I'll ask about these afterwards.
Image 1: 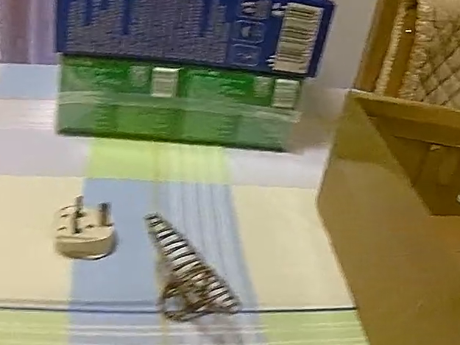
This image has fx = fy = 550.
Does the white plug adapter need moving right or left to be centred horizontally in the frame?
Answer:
right
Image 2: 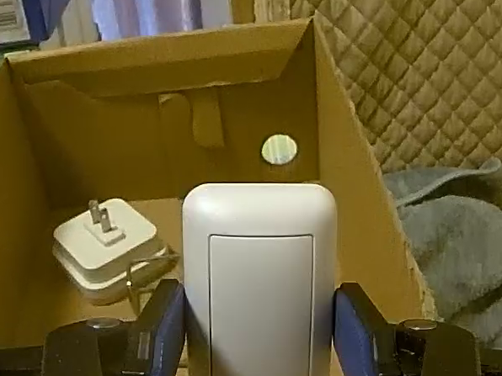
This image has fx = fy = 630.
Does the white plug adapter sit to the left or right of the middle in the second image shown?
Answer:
left
